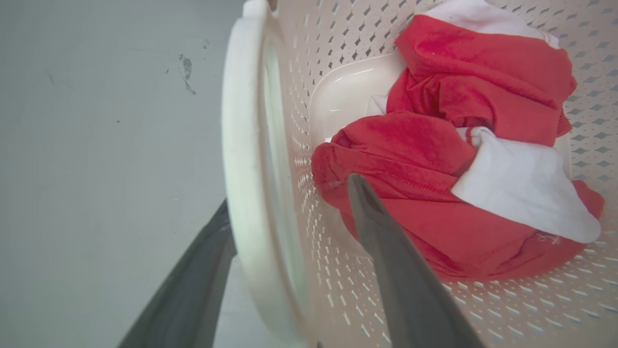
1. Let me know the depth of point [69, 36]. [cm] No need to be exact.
Approximately 26 centimetres.
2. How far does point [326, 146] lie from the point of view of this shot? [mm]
Approximately 200 millimetres.
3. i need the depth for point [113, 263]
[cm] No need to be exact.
Approximately 25 centimetres.
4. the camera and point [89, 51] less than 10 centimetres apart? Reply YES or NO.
NO.
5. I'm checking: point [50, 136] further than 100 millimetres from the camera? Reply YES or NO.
YES.
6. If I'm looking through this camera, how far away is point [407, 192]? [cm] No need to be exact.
Approximately 17 centimetres.
